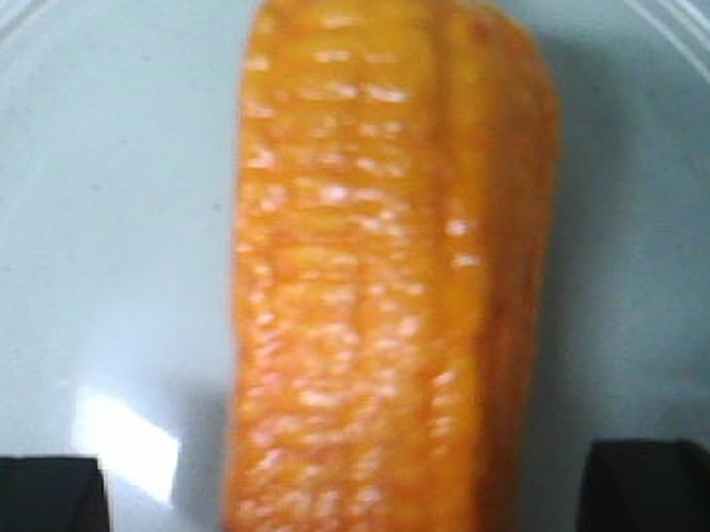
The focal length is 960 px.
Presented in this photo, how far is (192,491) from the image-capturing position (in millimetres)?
155

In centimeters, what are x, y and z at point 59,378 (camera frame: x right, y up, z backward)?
(-5.0, -1.9, -16.1)

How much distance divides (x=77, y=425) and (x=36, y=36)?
67 mm

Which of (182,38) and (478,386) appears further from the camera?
(182,38)

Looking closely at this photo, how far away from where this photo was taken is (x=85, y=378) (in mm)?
160

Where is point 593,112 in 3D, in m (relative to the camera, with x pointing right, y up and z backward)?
(0.036, 0.023, -0.147)

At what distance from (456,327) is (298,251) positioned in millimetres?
21

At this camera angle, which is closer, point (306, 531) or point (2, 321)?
point (306, 531)

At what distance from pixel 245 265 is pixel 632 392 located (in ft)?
0.205

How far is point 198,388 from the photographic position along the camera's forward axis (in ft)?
0.513

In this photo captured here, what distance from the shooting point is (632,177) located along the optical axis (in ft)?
0.479

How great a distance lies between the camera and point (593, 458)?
0.101 m

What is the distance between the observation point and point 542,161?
0.124 m

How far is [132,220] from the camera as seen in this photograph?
0.161 metres

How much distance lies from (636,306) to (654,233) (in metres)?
0.011

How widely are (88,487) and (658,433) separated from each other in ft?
0.277

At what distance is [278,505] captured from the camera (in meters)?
0.115

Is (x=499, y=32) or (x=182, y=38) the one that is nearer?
(x=499, y=32)

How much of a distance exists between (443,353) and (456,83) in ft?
0.105

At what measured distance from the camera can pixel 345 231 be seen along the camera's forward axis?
0.375 ft

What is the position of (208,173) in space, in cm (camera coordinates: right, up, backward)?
(-2.4, 1.5, -15.9)
